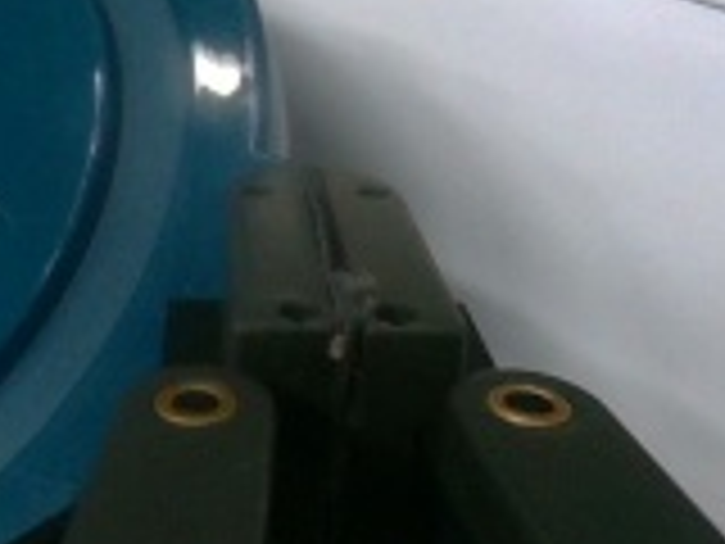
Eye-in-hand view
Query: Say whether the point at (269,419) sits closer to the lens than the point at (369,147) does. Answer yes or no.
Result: Yes.
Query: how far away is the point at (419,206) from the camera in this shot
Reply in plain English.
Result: Depth: 18.6 centimetres.
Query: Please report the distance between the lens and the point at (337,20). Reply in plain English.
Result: Around 20.9 centimetres.
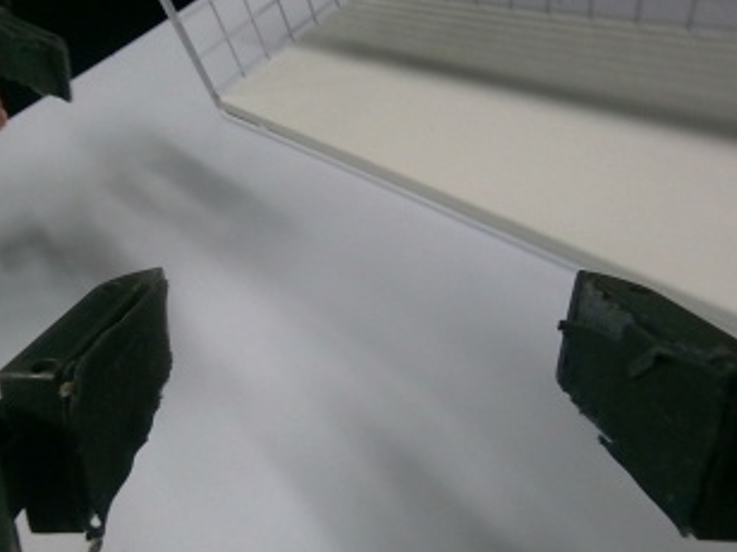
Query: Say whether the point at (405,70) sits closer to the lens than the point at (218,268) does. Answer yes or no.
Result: No.
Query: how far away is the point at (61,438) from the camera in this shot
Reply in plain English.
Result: Depth: 6.1 centimetres.
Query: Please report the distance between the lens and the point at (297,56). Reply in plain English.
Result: Around 37.0 centimetres.
